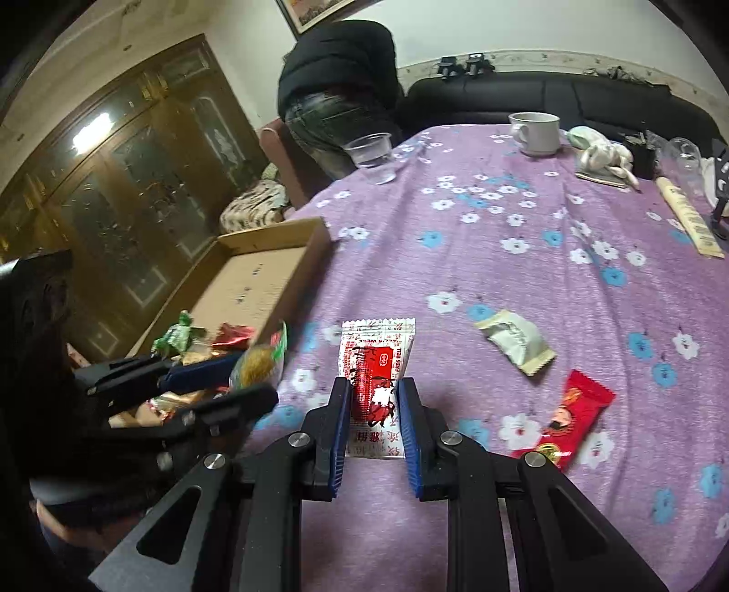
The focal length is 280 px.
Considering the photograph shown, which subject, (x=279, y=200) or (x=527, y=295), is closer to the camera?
(x=527, y=295)

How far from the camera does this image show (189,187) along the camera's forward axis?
2271mm

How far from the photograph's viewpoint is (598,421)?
11.0cm

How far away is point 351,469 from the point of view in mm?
154

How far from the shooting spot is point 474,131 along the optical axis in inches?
19.21

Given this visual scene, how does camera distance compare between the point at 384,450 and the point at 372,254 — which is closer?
the point at 384,450

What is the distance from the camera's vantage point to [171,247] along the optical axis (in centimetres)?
229.2

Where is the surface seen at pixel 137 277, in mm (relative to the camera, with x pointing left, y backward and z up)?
(2336, -2058, 349)

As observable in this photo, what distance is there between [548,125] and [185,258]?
10.268ft

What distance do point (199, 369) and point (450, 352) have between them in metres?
0.156

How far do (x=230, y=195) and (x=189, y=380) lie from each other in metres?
3.247

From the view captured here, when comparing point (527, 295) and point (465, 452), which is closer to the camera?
point (465, 452)

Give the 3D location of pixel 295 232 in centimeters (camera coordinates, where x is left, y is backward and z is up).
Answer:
(9.6, -33.6, 10.1)

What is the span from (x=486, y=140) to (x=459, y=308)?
1.415 ft

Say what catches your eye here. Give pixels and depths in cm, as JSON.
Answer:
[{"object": "snack wrappers", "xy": [378, 359], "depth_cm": 12.4}, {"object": "bench", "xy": [524, 296], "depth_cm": 19.2}]

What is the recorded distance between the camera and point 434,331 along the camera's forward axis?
20.3 centimetres

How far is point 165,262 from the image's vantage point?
2285mm

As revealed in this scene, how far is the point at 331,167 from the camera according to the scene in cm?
85.2
